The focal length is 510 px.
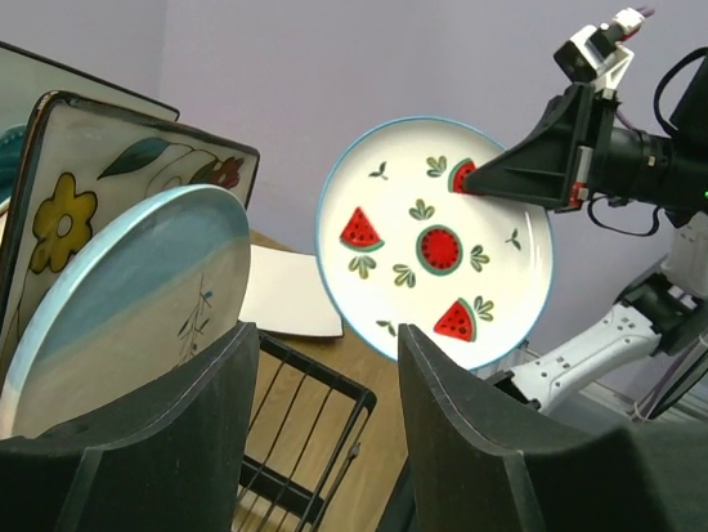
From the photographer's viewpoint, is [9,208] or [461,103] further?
[461,103]

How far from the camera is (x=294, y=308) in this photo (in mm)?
800

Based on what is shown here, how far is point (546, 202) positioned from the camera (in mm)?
407

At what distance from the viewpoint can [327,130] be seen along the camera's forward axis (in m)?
0.884

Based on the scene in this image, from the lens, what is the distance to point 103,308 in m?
0.242

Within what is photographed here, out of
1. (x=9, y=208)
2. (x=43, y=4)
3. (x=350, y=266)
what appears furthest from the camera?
(x=43, y=4)

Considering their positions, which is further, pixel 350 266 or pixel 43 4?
pixel 43 4

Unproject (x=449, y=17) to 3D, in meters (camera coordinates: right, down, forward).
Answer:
(0.140, -0.364, 0.739)

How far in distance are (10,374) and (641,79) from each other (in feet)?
2.575

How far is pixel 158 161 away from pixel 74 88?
88 millimetres

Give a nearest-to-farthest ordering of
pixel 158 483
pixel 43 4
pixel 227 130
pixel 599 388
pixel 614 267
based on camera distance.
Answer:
pixel 158 483 → pixel 43 4 → pixel 614 267 → pixel 599 388 → pixel 227 130

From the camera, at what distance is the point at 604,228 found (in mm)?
793

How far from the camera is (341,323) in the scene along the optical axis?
0.804 meters

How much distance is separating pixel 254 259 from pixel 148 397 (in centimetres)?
79.9

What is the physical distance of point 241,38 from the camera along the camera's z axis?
2.837ft

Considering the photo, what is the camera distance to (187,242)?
29.5 cm

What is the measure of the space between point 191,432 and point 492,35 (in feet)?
2.538

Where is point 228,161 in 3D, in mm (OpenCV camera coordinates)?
(-87, -72, 347)

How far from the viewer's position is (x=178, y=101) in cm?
96.4

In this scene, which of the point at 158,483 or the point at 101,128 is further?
the point at 101,128

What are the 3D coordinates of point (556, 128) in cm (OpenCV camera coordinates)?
(16.3, -11.1, 40.6)

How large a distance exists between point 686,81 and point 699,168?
1.181ft

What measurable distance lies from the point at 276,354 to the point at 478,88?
556mm
